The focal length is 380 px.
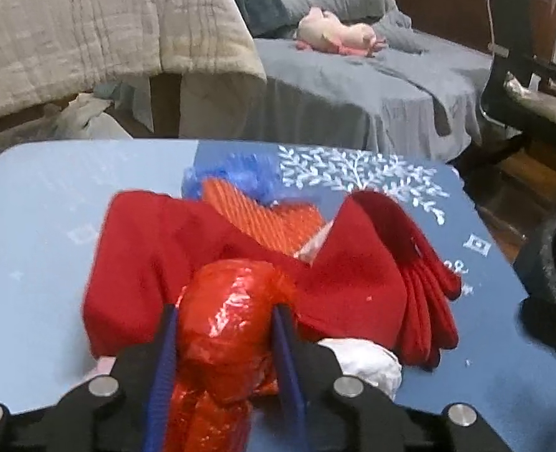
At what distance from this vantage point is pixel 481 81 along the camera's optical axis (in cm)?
133.0

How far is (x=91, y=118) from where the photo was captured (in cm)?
180.4

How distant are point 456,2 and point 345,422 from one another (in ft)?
9.817

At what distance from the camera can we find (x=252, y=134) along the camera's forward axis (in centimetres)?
117.4

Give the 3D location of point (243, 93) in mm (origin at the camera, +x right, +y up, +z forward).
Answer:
(-59, 240, 667)

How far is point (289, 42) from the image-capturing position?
54.07 inches

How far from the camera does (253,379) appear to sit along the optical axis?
0.114 m

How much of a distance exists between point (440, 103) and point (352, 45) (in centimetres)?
35.7

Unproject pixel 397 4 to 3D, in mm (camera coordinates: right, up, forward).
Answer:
(1011, 1738, 2581)

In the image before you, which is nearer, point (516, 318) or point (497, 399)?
point (497, 399)

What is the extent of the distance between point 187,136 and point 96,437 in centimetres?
72.0

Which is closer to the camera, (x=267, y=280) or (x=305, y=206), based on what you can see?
(x=267, y=280)

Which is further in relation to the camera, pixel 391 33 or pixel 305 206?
pixel 391 33

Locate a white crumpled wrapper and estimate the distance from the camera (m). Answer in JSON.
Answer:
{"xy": [367, 366], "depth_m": 0.163}

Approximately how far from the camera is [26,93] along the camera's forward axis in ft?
1.544

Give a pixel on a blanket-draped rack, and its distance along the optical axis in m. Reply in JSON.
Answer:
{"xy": [62, 27], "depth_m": 0.459}

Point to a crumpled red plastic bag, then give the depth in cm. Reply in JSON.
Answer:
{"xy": [224, 345], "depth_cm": 10.5}

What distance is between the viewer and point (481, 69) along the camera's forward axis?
148.8 cm

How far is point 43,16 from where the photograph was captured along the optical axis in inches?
16.95

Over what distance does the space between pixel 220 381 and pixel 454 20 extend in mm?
2972

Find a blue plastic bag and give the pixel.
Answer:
[230,176]
